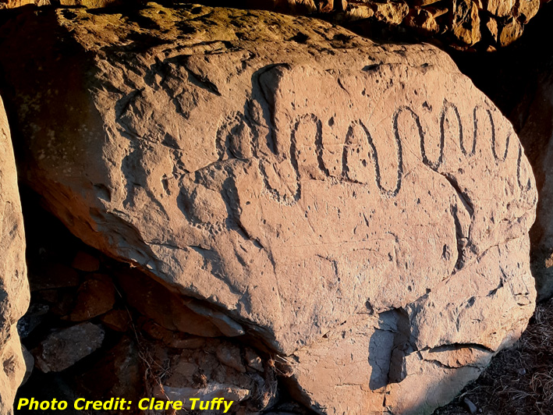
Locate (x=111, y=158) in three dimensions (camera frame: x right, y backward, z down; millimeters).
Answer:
(-432, -1482, -128)

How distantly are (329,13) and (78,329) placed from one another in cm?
162

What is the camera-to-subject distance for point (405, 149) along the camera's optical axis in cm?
203

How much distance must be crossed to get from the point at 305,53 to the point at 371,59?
27cm

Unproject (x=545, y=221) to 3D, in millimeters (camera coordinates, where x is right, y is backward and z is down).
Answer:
(1420, -2956, 72)

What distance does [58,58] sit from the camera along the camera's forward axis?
152cm

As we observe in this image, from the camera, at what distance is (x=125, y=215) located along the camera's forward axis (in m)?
1.51

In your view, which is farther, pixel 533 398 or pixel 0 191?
pixel 533 398

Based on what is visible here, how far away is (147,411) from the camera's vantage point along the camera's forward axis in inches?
75.5

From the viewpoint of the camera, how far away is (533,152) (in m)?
3.00

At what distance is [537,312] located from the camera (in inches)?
118

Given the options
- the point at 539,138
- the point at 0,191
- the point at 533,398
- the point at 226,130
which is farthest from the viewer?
the point at 539,138

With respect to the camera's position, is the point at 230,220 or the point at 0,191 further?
the point at 230,220

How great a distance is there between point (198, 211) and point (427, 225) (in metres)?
0.92

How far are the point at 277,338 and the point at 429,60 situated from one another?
47.3 inches

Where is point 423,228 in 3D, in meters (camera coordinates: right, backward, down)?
(0.54, -2.07, 0.08)

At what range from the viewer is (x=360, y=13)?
8.20 ft

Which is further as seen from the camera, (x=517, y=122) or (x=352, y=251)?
(x=517, y=122)

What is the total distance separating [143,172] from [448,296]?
1321mm

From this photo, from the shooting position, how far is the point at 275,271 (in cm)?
174

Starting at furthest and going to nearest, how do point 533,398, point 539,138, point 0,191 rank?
point 539,138 > point 533,398 > point 0,191

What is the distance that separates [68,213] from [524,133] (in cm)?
246

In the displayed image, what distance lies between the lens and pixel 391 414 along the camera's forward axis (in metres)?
2.21
